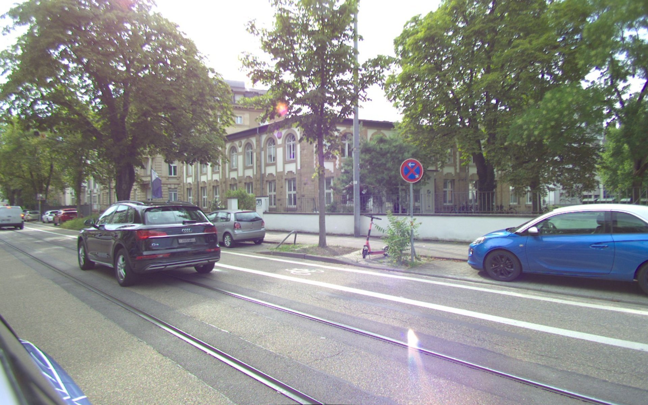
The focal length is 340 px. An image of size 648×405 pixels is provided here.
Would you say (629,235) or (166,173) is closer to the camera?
(629,235)

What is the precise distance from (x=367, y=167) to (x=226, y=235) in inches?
582

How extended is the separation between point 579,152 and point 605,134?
1.54 metres

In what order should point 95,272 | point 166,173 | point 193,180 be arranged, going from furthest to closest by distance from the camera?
1. point 166,173
2. point 193,180
3. point 95,272

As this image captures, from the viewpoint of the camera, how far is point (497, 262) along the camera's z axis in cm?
670

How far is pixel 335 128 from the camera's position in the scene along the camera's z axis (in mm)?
10677

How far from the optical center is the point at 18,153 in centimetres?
4033

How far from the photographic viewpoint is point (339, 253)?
10.1 metres

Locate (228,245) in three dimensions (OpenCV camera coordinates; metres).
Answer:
(-1.61, 0.76, 5.99)

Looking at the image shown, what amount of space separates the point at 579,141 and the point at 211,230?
56.5 feet

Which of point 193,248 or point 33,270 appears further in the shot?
point 33,270

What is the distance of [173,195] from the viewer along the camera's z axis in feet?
156

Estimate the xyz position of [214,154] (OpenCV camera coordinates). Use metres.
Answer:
(-6.21, -2.71, 19.97)

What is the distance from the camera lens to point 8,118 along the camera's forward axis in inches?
905

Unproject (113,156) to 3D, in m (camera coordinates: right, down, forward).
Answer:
(-13.97, -2.98, 22.95)

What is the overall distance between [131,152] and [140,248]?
63.3 feet

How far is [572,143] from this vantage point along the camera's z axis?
16.0 m

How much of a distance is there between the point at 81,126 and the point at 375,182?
19.6 m

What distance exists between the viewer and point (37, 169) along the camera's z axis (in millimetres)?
40196

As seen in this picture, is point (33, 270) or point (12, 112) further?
point (12, 112)

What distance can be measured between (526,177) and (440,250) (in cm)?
986

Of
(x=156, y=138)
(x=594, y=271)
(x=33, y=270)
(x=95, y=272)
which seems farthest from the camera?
(x=156, y=138)

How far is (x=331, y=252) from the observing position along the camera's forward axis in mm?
10139
